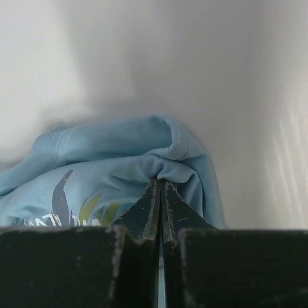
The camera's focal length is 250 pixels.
Depth estimate for point (106, 115), please.
1. 8.6 cm
2. 4.5 cm
3. 16.4 cm
4. 31.3 cm
3. 16.4 cm
Depth estimate for the blue shirt at pixel (102, 163), please.
1. 41.7 cm
2. 25.7 cm
3. 15.8 cm
4. 67.8 cm
3. 15.8 cm
Depth estimate for point (104, 166), please.
1. 7.6 cm
2. 15.7 cm
2. 15.7 cm
Depth estimate for point (276, 166), please.
1. 12.4 cm
2. 7.7 cm
1. 12.4 cm
Depth estimate for point (89, 63), please.
1. 57.8 cm
2. 15.7 cm
3. 37.4 cm
4. 24.2 cm
2. 15.7 cm
Depth estimate for point (21, 50), please.
1. 9.1 cm
2. 18.1 cm
2. 18.1 cm
Is distance camera to point (224, 155) smaller than 20 cm?
1. No
2. Yes
2. Yes
